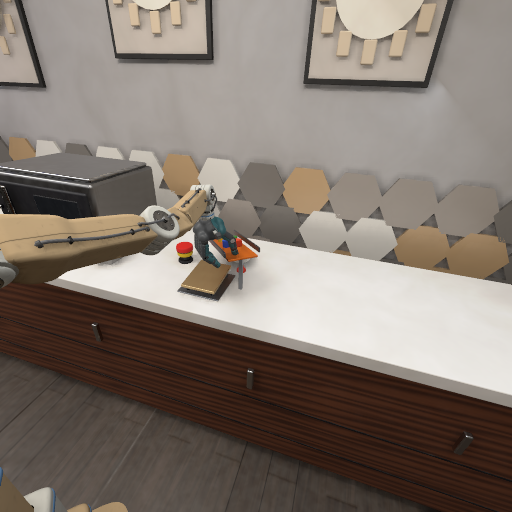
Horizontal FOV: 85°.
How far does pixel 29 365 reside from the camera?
1958mm

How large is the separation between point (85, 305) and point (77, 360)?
0.541 meters

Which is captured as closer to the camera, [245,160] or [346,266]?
[346,266]

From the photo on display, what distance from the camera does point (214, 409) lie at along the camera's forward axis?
147.4cm

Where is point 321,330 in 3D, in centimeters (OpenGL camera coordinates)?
(25.1, -28.5, -106.4)

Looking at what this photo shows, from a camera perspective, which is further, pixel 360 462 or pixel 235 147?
pixel 235 147

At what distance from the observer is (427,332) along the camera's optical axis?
3.536 feet

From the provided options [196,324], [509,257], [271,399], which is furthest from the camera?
[509,257]

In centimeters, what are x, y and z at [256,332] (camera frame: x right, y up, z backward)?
(0.2, -29.4, -106.7)

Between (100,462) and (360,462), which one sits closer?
(360,462)

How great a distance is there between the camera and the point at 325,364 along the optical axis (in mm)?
1078

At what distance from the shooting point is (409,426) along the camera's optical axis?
1098 mm

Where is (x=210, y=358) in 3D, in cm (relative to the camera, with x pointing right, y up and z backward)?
(-21.0, -47.2, -127.9)

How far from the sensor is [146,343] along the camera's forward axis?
137.8cm

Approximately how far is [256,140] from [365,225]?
85.4 cm

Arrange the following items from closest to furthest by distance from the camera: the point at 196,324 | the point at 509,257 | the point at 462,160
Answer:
the point at 196,324 → the point at 462,160 → the point at 509,257

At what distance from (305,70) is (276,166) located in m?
0.518

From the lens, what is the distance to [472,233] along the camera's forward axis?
61.68 inches

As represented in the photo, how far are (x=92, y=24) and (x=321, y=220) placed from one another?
1837 millimetres

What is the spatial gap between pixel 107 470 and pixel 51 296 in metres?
0.946

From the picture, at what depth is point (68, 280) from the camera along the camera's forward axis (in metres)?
1.280

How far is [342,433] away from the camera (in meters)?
1.245

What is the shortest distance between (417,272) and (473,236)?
446 mm
